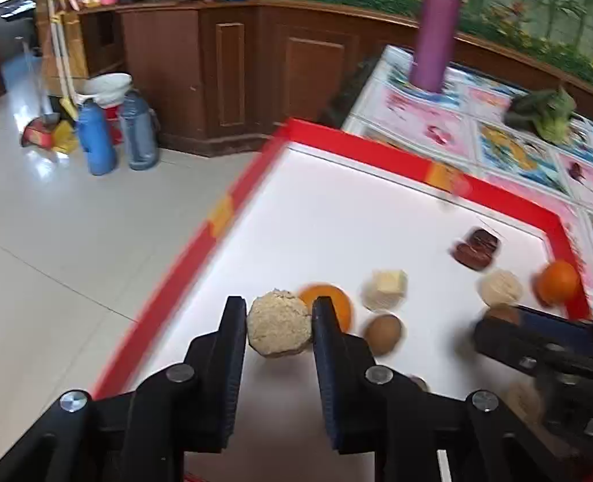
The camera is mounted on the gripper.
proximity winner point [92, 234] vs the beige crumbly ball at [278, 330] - the beige crumbly ball at [278, 330]
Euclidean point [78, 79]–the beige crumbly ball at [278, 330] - 204.6 centimeters
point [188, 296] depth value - 18.4 centimeters
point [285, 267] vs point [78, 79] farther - point [78, 79]
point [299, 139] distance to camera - 28.9 centimeters
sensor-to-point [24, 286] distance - 98.7 centimeters
